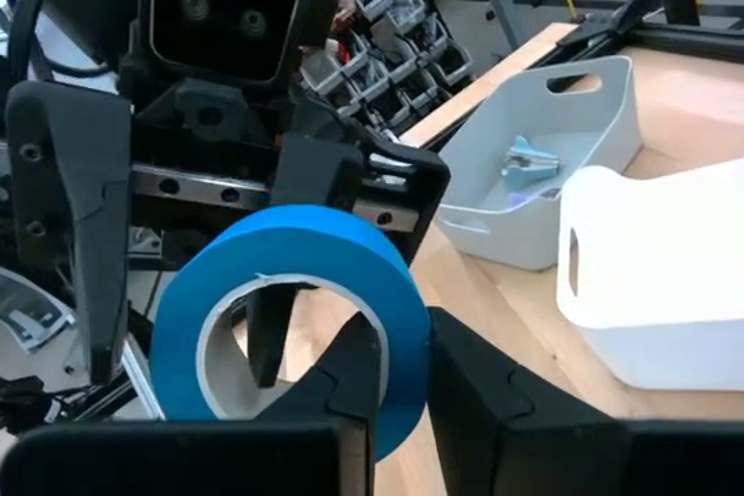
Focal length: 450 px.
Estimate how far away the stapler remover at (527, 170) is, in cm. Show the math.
Actual span ≈ 4.8 cm
Endpoints: (516, 190), (539, 151)
Span in pixels = √((539 - 516)² + (190 - 151)²) = 45 px
Distance = focal length · actual span / span in pixels = 450 · 4.8 / 45 = 48.0 cm
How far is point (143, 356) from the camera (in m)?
0.593
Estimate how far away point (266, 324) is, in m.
0.120
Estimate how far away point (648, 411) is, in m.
0.266
